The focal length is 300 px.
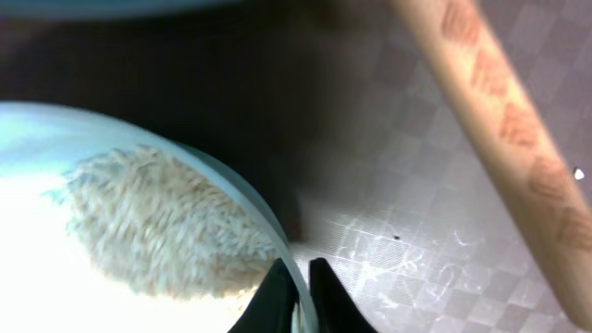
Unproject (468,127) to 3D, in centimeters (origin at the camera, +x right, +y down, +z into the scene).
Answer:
(5.7, -1.3, 10.0)

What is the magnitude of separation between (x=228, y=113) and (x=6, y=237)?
0.09 meters

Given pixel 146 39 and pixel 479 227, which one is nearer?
pixel 146 39

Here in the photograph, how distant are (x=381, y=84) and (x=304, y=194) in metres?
0.04

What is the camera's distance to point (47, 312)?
11.0 cm

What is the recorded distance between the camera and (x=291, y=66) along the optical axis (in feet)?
0.30

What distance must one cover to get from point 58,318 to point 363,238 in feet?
0.39

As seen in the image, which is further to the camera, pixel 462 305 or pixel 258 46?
pixel 462 305

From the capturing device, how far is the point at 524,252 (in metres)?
0.11

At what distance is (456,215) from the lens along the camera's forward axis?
4.28 inches

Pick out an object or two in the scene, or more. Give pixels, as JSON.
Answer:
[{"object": "white-and-light-blue bowl", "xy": [247, 196]}]

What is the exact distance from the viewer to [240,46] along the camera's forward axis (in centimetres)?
9.0

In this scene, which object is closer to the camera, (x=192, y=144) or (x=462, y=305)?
(x=192, y=144)

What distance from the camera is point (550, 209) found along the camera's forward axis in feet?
0.36

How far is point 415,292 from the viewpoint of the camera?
0.12m

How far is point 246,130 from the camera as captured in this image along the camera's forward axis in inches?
3.82

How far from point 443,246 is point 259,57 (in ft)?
0.31

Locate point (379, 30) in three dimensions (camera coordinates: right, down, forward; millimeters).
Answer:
(25, -41, 91)
